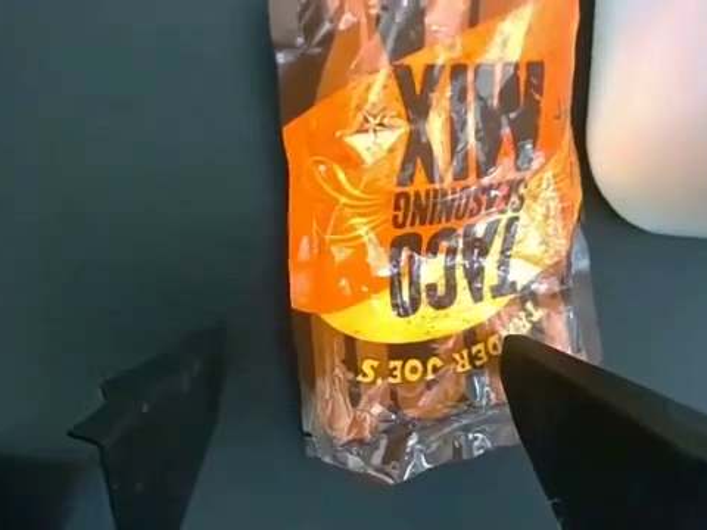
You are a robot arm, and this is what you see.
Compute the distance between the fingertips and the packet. about 2.7 cm
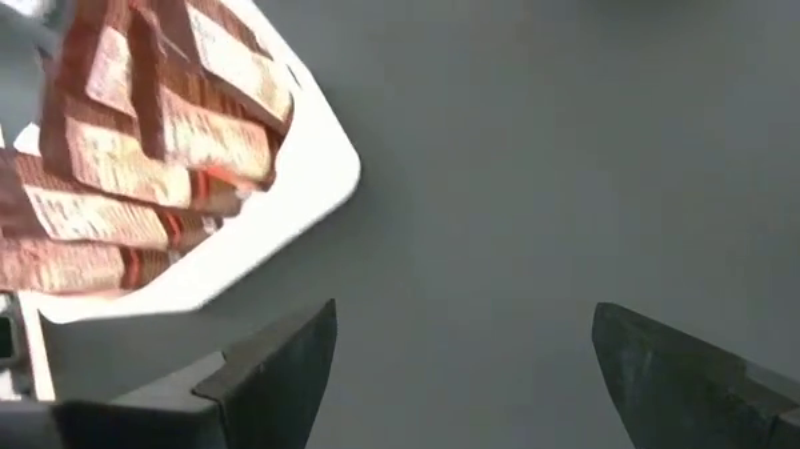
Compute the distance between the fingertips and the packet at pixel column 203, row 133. about 17.6 cm
